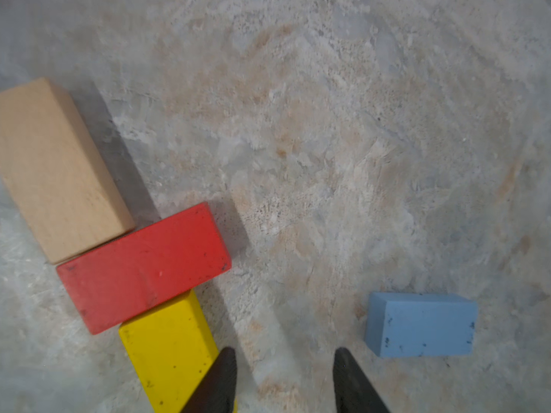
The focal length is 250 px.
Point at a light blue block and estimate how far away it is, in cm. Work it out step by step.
Location: (415, 325)
Edge pixels: (367, 324), (474, 327)
Span in the image = √((474 - 367)² + (327 - 324)²) = 107 px
Physical span ≈ 6.4 cm
Distance = focal length × physical span / span in the image = 250 × 6.4 / 107 = 15.0 cm
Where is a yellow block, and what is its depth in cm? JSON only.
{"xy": [166, 337], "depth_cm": 10.9}
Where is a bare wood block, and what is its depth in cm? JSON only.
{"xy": [28, 125], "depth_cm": 9.2}
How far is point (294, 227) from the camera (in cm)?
13.3
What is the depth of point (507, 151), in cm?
16.1
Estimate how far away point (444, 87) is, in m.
0.15
